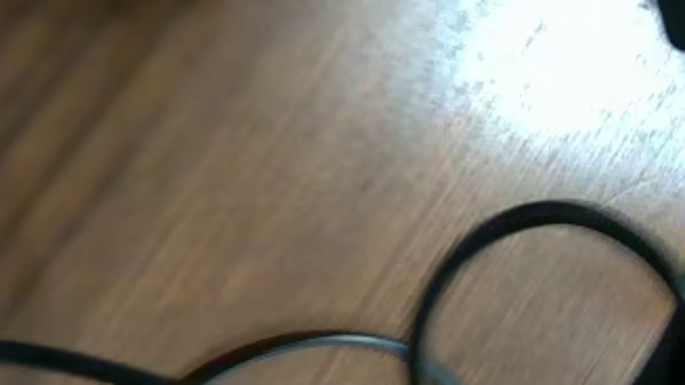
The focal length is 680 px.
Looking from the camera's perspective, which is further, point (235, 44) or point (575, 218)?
point (575, 218)

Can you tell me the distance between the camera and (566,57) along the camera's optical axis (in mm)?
179

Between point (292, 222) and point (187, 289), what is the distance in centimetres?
2.7

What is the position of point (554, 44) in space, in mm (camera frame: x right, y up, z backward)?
(55, 38, -176)

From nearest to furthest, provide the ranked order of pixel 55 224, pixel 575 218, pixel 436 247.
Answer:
pixel 55 224 → pixel 436 247 → pixel 575 218

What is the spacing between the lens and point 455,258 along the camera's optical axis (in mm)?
176

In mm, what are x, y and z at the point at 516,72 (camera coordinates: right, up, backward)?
(44, 31, -172)

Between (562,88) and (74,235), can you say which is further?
(562,88)

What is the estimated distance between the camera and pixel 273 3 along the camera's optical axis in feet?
0.458

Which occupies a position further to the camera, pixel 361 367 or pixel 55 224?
pixel 361 367

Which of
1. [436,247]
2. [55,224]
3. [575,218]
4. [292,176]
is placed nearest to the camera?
[55,224]

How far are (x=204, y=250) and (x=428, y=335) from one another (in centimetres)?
6.6

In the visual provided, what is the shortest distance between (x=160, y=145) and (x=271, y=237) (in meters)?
0.032

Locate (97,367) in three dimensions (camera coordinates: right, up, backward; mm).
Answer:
(-50, -36, -139)

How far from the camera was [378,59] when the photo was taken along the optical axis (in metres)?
0.153

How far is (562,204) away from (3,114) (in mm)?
140

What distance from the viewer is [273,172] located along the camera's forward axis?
148 mm

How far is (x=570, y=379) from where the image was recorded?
0.207m

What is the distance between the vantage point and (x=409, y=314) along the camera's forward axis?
17.3 cm

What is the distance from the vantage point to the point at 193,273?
0.473 feet

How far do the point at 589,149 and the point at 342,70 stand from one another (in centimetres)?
8.1

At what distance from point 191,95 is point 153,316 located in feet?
0.153

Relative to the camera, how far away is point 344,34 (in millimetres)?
148
